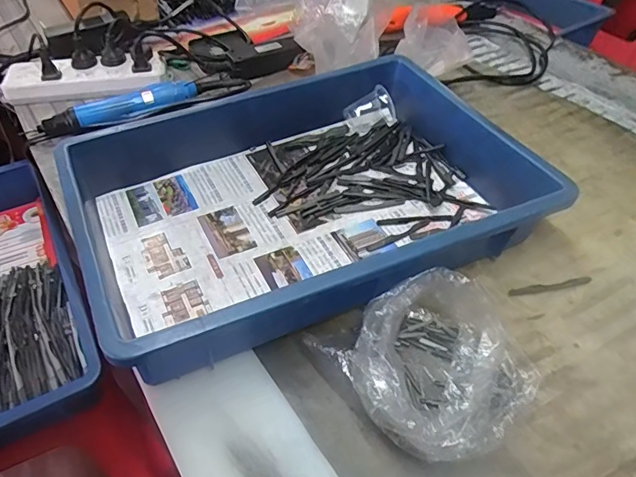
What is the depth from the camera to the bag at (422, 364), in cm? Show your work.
Edges: (381, 293), (485, 454)
Physical size across the line of sight ≈ 14.8 cm
Size in the image = sqrt((485 - 381)^2 + (454 - 293)^2) = 192 px
Focal length ≈ 470 px
Depth = focal length * physical size / size in the image = 470 * 14.8 / 192 = 36.2 cm
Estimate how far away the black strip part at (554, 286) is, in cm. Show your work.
Edges: (507, 294), (591, 280)
Physical size across the line of sight ≈ 8.0 cm
Size in the image = sqrt((591 - 507)^2 + (294 - 280)^2) = 85 px
Depth = focal length * physical size / size in the image = 470 * 8.0 / 85 = 44.2 cm
